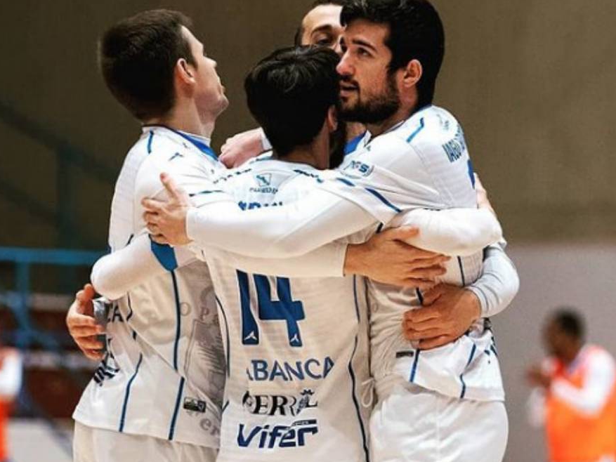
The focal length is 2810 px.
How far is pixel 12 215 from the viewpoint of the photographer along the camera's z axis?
26.3m

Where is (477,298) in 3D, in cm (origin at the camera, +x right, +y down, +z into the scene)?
(39, 16, 650)

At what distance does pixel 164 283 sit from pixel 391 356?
75 cm

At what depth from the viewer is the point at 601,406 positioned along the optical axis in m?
18.4

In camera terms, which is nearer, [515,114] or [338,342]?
[338,342]

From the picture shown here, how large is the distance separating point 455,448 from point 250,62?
306 cm

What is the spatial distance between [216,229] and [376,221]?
36cm

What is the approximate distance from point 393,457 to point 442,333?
0.99 feet

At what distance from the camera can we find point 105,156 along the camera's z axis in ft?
76.1

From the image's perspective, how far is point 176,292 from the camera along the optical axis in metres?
6.98

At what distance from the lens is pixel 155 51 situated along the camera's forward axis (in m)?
7.16

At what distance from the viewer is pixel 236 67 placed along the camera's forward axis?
30.8 feet

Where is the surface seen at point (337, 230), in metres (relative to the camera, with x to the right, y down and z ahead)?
(0.07, 0.00, 6.20)

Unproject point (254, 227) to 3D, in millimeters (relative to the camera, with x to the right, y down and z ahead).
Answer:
(-118, -9, 6210)

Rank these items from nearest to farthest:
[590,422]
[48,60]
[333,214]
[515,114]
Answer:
[333,214]
[515,114]
[590,422]
[48,60]

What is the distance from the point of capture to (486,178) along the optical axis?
1143 centimetres

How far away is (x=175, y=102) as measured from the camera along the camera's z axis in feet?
23.8

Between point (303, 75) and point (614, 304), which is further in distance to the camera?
point (614, 304)

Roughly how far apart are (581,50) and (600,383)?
2901 mm

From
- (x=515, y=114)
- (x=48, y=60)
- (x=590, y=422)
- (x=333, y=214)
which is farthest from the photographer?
(x=48, y=60)

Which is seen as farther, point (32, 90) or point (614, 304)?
point (32, 90)

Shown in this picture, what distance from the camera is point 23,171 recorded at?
26250mm

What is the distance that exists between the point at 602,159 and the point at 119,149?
516 cm
